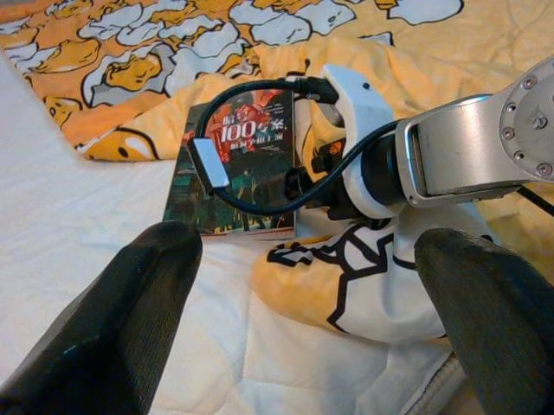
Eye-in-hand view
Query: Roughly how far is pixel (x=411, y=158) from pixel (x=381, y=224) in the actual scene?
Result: 68 mm
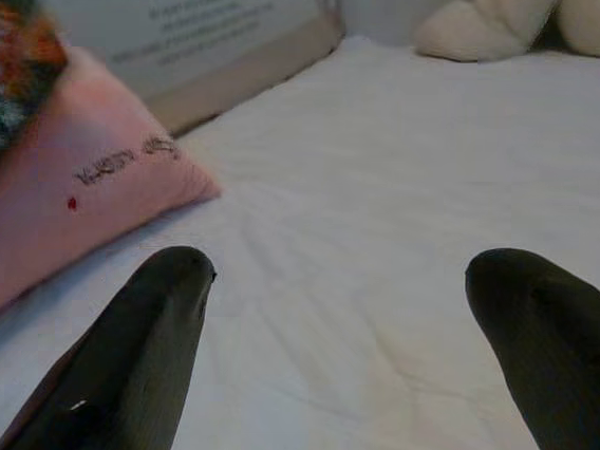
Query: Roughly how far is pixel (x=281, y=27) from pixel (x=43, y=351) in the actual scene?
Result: 762 mm
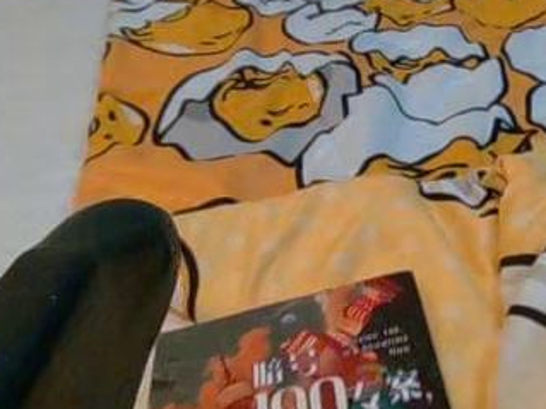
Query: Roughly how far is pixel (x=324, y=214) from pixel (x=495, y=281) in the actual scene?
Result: 115 mm
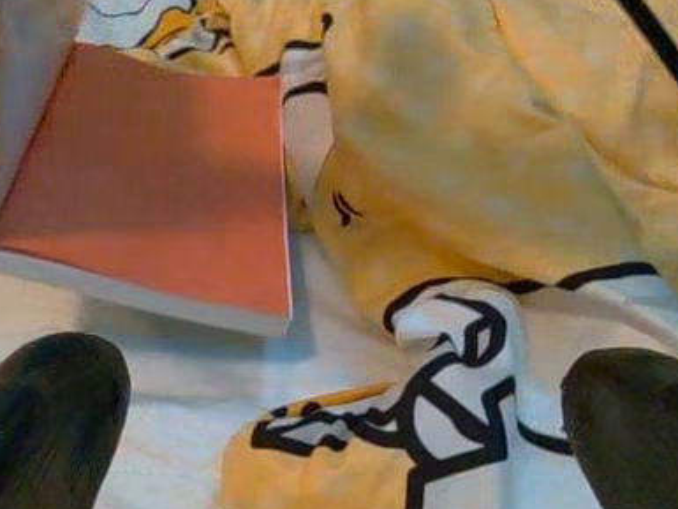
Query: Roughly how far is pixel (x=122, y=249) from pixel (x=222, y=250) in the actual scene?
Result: 47 mm
